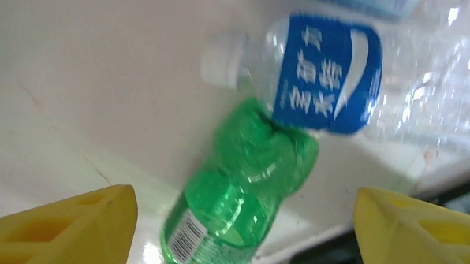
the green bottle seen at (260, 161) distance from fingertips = 75 millimetres
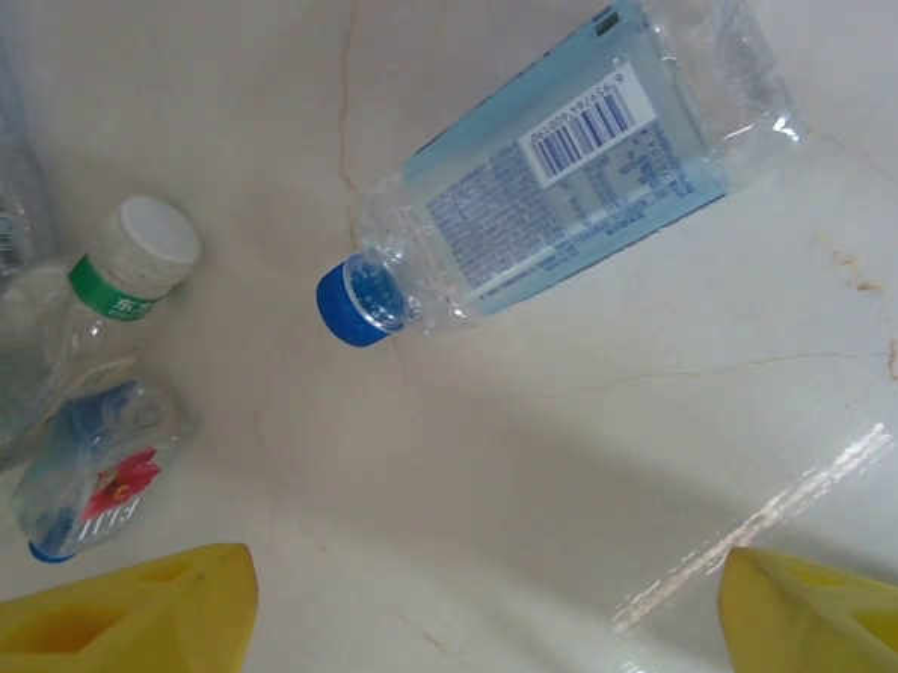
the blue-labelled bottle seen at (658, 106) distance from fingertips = 111 millimetres
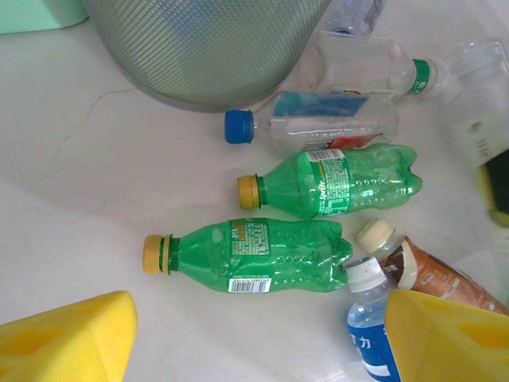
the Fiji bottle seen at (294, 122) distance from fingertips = 205 millimetres
